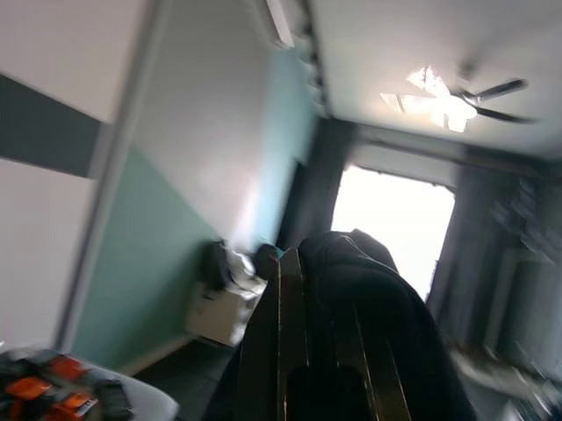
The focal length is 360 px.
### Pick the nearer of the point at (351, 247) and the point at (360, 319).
point at (360, 319)

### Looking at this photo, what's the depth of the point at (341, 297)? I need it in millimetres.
72

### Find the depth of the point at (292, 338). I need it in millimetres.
70

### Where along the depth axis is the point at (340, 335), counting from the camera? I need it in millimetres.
68

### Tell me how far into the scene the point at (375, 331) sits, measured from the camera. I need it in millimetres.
69

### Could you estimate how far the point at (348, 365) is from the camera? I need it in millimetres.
64

